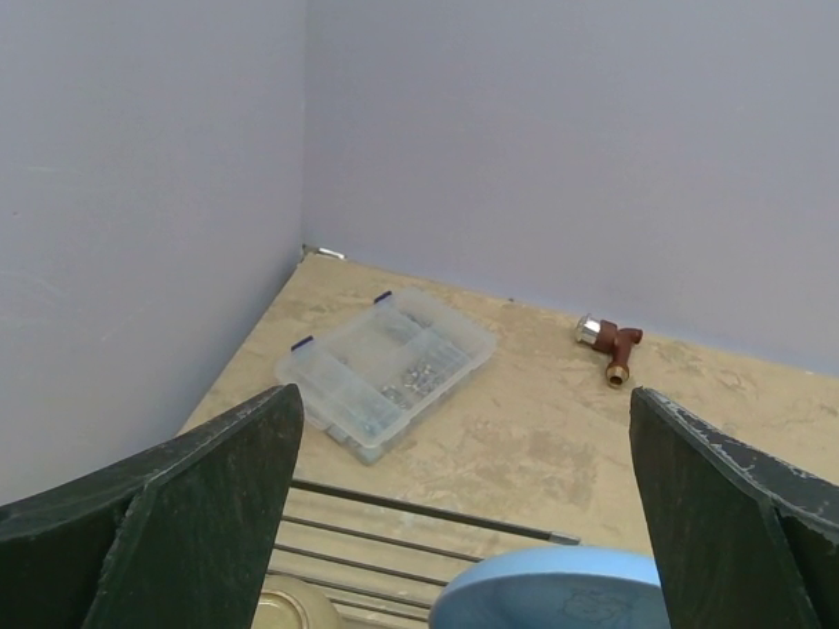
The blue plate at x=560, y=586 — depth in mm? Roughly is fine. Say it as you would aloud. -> three hundred five millimetres
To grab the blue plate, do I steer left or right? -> right
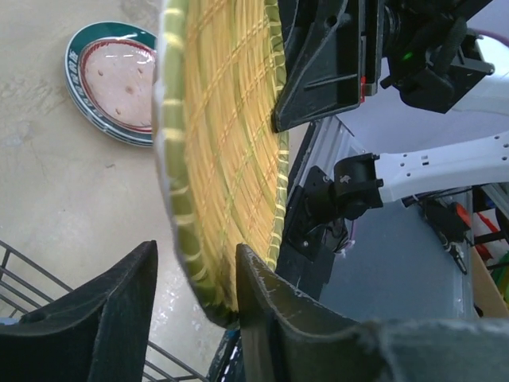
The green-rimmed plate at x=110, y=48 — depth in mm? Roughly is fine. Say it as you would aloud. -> four hundred ninety-six millimetres
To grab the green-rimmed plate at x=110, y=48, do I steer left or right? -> left
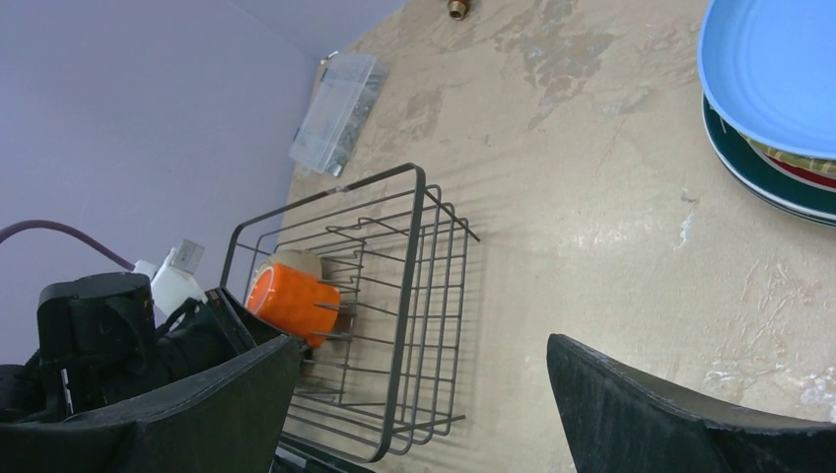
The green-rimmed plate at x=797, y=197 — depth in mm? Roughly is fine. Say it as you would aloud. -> two hundred forty-three millimetres
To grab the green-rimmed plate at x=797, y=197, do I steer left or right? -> right
